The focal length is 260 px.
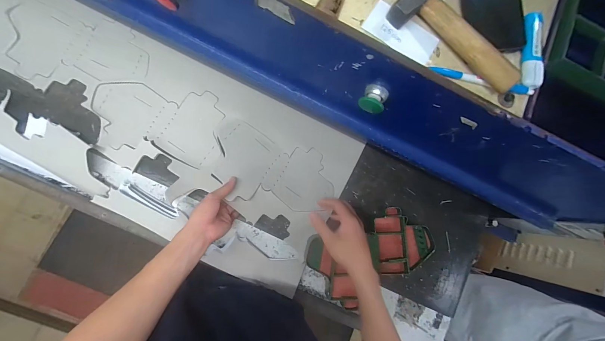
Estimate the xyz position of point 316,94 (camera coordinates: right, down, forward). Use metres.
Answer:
(0.026, -0.139, 0.472)

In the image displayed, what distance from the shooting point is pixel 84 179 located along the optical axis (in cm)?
54.0

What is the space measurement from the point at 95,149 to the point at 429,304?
2.707 ft

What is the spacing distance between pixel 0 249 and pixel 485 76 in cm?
214.6

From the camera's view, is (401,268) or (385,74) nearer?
(385,74)

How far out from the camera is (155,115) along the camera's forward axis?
1.873 ft

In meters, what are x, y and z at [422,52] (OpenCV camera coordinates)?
(0.150, -0.147, 0.321)

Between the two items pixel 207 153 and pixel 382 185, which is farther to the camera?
pixel 382 185

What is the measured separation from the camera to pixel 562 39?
335 millimetres

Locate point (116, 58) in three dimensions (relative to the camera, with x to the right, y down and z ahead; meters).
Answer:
(-0.414, -0.250, 0.573)

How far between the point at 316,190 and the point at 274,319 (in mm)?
288

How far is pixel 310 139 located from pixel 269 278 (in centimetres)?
33.1

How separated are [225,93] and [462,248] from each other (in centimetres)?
69.0

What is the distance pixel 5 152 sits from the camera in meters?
0.539

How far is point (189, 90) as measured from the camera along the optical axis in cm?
58.6

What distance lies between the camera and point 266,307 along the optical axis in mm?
413

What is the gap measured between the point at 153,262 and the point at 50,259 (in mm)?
1309

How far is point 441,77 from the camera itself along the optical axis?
1.002 feet

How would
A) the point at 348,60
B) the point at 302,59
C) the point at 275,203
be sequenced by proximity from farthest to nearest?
the point at 275,203 > the point at 302,59 > the point at 348,60

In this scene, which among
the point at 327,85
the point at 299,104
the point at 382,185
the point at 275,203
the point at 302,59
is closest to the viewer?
the point at 302,59

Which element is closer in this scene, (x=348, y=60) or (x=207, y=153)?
(x=348, y=60)

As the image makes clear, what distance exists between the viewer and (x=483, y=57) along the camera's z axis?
0.297m

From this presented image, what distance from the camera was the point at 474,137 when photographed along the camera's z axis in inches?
14.97
